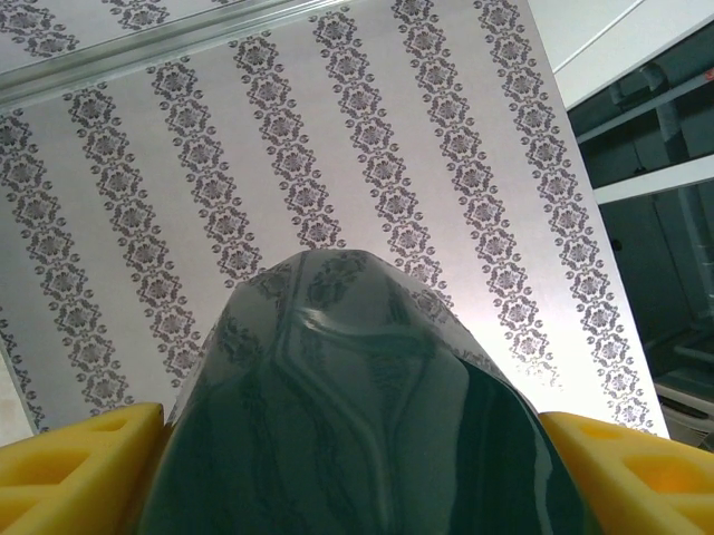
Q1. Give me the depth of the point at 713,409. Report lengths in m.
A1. Maybe 2.221m.

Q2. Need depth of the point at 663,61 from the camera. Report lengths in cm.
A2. The camera is 199.4cm from the point at 663,61.

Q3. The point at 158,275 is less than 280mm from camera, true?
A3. no

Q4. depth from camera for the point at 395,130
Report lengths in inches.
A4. It's 28.1in away.

